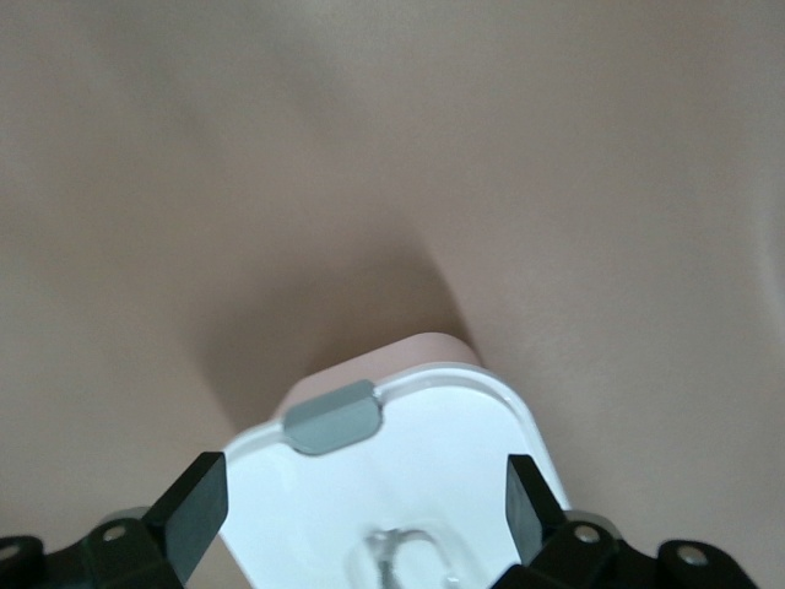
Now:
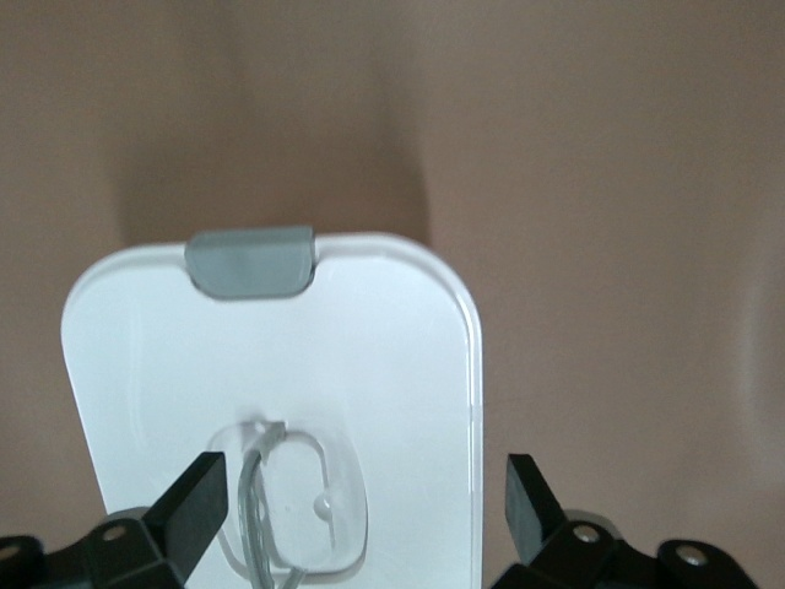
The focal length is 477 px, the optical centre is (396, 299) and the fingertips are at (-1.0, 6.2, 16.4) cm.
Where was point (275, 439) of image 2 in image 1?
[395, 544]
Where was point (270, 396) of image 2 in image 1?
[380, 512]
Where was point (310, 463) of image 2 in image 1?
[429, 552]
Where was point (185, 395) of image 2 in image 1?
[317, 531]
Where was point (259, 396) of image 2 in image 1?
[372, 515]
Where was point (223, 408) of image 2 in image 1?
[348, 532]
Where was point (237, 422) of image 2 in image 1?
[361, 539]
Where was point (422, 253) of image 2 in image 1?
[460, 369]
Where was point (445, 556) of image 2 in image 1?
out of view
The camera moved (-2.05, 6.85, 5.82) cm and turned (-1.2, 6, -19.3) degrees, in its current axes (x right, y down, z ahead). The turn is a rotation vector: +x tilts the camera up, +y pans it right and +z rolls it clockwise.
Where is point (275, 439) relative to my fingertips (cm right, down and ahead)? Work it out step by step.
In image 1: (395, 544)
Lens distortion: small
With the camera's turn undone = (395, 544) rotated by (1.2, -6, 19.3) degrees = (266, 513)
Disparity in y = 513 - 439 = 74 px
Pixels from centre = 513 - 299 = 214 px
Depth = (focal length * move down - pixels from centre * move ahead) / disparity = (477 * 6.85 - 214 * 5.82) / 74 = (3267.45 - 1245.48) / 74 = 2021.97 / 74 = 27.3 cm
Right of the camera = (x - centre x) * depth / focal length = (275 - 396) * 27.3 / 477 = -6.9 cm
Down from the camera = (y - centre y) * depth / focal length = (439 - 299) * 27.3 / 477 = 8.0 cm
Offset = (right, down, depth) - fingertips = (-6.9, 8.0, 27.3) - (-1.0, 6.2, 16.4) = (-5.9, 1.8, 10.9) cm
Between the fingers? no
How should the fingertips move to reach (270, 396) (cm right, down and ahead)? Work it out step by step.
In image 1: (380, 512)
Lens distortion: small
With the camera's turn undone = (380, 512) rotated by (1.2, -6, 19.3) degrees = (262, 478)
Disparity in y = 478 - 396 = 82 px
Pixels from centre = 478 - 299 = 179 px
Depth = (focal length * move down - pixels from centre * move ahead) / disparity = (477 * 6.85 - 179 * 5.82) / 82 = (3267.45 - 1041.78) / 82 = 2225.67 / 82 = 27.1 cm
Right of the camera = (x - centre x) * depth / focal length = (270 - 396) * 27.1 / 477 = -7.2 cm
Down from the camera = (y - centre y) * depth / focal length = (396 - 299) * 27.1 / 477 = 5.5 cm
Offset = (right, down, depth) - fingertips = (-7.2, 5.5, 27.1) - (-1.0, 6.2, 16.4) = (-6.2, -0.7, 10.7) cm
Between the fingers? no
